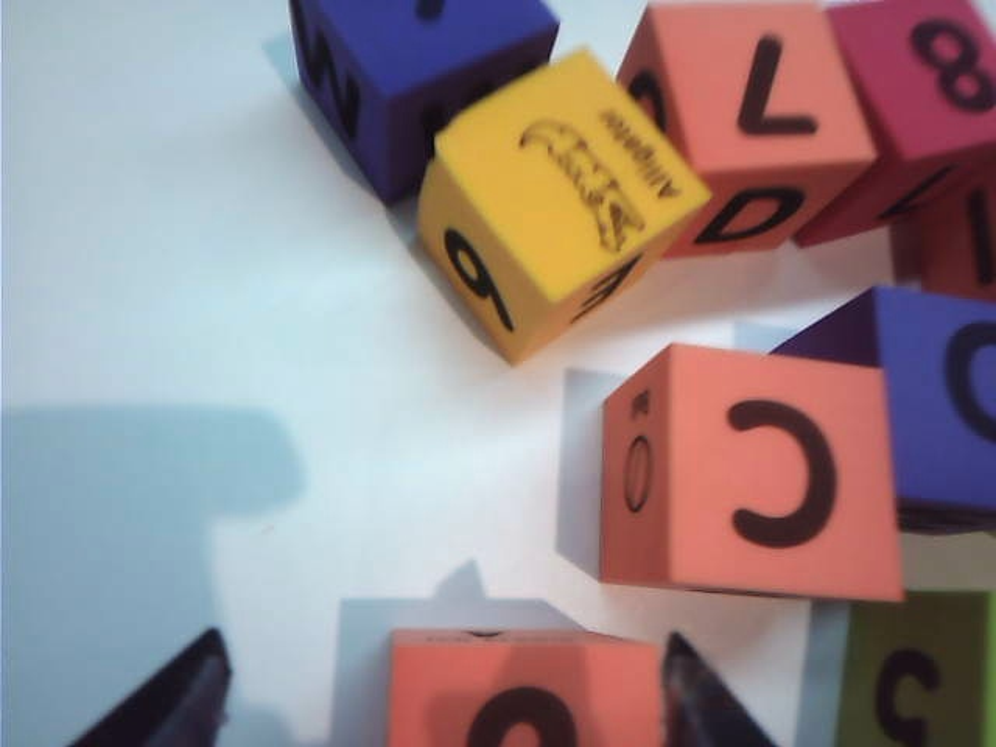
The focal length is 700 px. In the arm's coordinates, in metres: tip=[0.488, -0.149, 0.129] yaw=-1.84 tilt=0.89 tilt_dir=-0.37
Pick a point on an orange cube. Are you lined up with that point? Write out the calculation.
Orange cube: pixel (523, 694)
Where the gripper would land if it went straight down: (434, 656)
Error right in the image ≈ 0.016 m
Error up in the image ≈ -0.006 m
Image right, in the arm's axes = (cos(yaw), sin(yaw)) = (cos(-1.84), sin(-1.84)) = (-0.266, -0.964)
Image up, in the arm's axes = (-sin(yaw), cos(yaw)) = (0.964, -0.266)
Move = error right * image right + error up * image up = 0.016 * (-0.266, -0.964) + (-0.006) * (0.964, -0.266) = (-0.010, -0.014) m
Goal = tip + move = (0.488, -0.149) + (-0.010, -0.014) = (0.478, -0.163) m
Distance to move = sqrt((-0.010)^2 + (-0.014)^2) = 0.017 m
Lined up (within 0.02 m)? 0.017 < 0.02, so yes
